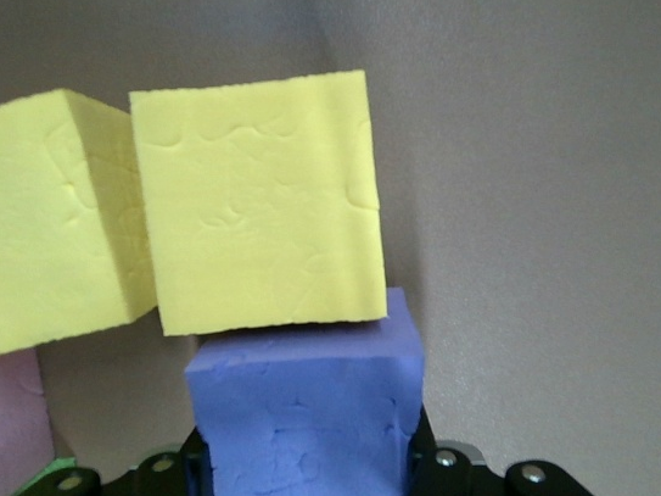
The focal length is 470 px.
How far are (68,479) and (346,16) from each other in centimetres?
16.6

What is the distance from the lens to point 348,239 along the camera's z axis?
0.400ft

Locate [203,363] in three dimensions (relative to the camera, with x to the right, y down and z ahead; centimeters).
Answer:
(-3.2, 2.9, 12.1)

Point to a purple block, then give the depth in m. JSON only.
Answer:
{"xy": [307, 428], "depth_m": 0.121}

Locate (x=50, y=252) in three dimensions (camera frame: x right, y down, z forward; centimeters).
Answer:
(-7.3, 0.1, 12.5)

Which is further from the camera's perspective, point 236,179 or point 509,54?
point 509,54

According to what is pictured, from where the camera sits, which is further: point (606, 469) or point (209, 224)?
point (606, 469)

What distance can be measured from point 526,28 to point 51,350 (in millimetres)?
221

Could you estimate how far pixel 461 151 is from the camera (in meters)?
0.176

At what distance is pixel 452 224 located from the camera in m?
0.179

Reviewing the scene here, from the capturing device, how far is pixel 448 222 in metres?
0.179

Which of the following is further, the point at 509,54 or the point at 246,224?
the point at 509,54

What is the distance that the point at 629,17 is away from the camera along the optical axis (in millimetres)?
170

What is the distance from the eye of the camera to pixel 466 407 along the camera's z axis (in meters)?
0.186

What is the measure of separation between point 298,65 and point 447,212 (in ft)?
0.259

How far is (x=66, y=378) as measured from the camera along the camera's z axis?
0.190 meters

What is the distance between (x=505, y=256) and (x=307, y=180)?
3.79 inches

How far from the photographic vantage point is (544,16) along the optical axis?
17.1 centimetres
